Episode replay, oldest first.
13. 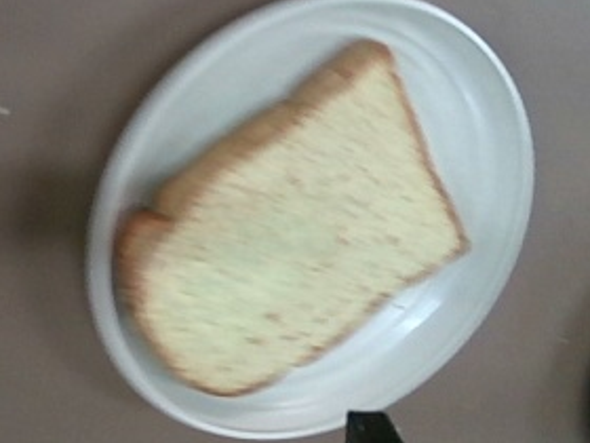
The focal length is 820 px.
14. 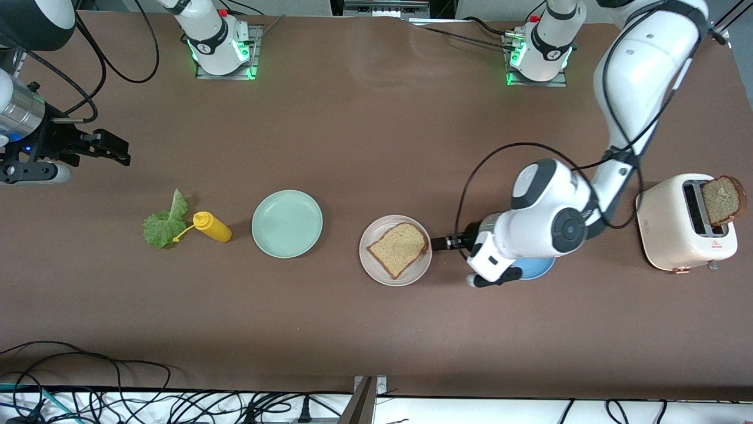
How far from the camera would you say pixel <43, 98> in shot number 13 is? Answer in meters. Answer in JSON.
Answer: {"estimate_m": 0.291}
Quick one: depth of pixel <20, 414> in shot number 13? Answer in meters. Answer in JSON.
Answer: {"estimate_m": 0.344}
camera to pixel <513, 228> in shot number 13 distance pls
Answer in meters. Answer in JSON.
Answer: {"estimate_m": 0.412}
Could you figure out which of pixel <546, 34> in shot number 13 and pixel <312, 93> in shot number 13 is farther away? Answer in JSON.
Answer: {"estimate": "pixel <546, 34> in shot number 13"}
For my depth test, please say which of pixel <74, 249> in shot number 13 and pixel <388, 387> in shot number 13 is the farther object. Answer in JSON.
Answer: {"estimate": "pixel <388, 387> in shot number 13"}
